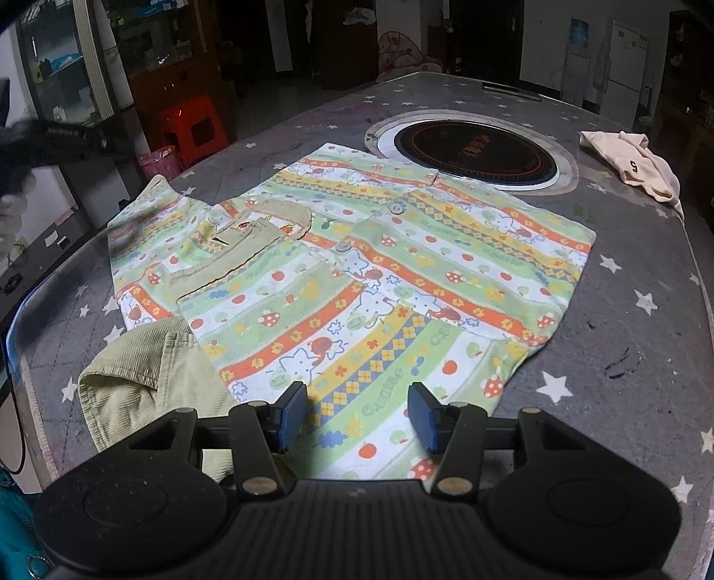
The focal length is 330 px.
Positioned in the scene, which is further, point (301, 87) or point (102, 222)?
point (301, 87)

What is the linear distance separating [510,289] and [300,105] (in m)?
3.334

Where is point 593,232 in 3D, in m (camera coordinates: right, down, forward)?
(0.225, -0.073, 0.250)

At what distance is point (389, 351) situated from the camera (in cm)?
19.0

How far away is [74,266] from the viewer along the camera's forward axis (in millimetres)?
298

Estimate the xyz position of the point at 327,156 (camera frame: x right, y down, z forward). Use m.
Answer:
(-0.035, -0.186, 0.375)

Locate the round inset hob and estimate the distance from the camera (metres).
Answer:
[475,154], 0.390 metres

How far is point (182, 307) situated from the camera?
211 millimetres

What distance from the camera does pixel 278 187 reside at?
1.107 feet

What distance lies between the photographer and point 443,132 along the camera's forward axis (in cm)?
44.5

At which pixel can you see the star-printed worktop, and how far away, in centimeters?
(634,321), 19.7 centimeters

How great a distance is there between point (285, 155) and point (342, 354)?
326 mm

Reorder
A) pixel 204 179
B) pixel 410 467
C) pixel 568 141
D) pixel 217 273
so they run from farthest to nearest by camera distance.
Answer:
pixel 568 141 → pixel 204 179 → pixel 217 273 → pixel 410 467

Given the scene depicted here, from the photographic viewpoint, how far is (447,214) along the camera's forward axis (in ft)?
0.917

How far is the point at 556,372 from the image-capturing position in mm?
179

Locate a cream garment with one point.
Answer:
[634,165]

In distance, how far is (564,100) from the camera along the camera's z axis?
299.0 centimetres

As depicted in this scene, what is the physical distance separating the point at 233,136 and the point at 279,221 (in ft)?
8.277

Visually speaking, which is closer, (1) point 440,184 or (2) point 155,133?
(1) point 440,184

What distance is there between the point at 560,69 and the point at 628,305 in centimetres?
466.8
